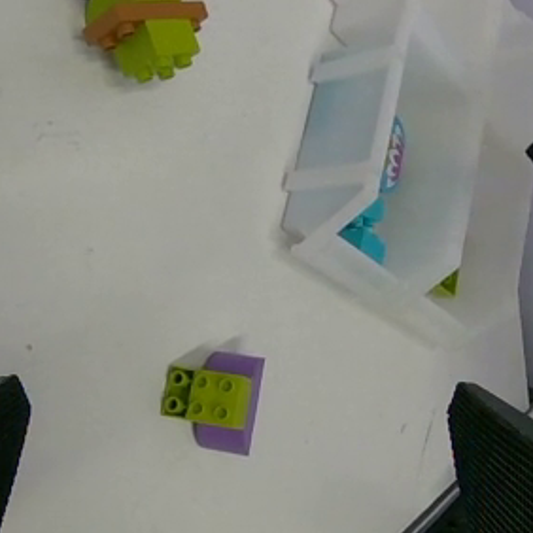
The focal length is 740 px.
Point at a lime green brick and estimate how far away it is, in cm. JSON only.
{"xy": [205, 397], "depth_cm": 44.2}
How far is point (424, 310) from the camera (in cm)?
60.1
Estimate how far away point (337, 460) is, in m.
0.587
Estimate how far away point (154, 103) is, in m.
0.439
